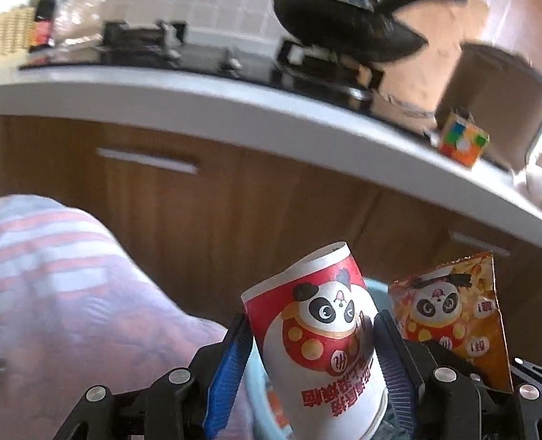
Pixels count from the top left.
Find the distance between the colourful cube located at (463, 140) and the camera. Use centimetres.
32.2 centimetres

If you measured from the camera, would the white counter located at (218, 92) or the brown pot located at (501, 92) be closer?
The white counter

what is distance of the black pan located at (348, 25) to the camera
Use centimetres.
36.9 centimetres

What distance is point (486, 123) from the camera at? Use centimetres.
44.5 centimetres

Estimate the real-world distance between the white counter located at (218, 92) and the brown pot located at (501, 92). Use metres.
0.509 metres

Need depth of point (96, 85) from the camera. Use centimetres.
28.1 centimetres

